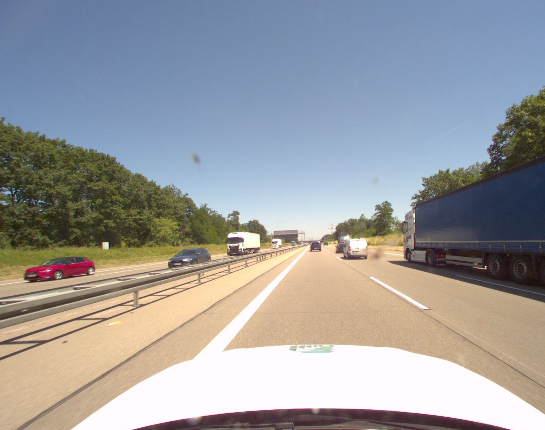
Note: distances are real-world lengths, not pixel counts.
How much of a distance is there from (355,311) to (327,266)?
11877mm

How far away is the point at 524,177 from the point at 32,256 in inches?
1451

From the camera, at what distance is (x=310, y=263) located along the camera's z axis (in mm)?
19602

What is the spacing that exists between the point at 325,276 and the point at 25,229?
44670 millimetres

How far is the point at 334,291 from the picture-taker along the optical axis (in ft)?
26.9

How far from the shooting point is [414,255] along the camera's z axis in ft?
58.4

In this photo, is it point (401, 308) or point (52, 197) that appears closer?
point (401, 308)

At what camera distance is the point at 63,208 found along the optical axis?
4466 cm

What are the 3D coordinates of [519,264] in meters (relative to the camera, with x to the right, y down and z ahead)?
(8.40, 1.63, 8.33)

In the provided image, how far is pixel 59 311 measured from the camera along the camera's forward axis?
4899 millimetres

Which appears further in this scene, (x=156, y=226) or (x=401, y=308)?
(x=156, y=226)

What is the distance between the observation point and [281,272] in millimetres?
14160

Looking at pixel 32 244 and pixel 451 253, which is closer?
pixel 451 253

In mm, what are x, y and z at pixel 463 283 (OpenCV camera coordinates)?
(6700, 2338, 8764)

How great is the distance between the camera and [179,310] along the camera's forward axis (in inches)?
260

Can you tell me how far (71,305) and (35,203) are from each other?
52.8 m

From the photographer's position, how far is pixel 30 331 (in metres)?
5.61

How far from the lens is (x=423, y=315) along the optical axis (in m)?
5.13

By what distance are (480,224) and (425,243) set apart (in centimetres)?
562

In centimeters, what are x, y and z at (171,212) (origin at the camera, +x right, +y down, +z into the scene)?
(-2633, -20, 7939)

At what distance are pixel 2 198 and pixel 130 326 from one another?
5301cm

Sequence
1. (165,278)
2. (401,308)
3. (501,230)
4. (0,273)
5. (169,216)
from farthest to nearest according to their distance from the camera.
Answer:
(169,216) > (0,273) > (501,230) > (165,278) > (401,308)

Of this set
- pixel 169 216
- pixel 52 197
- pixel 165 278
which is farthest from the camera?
pixel 169 216
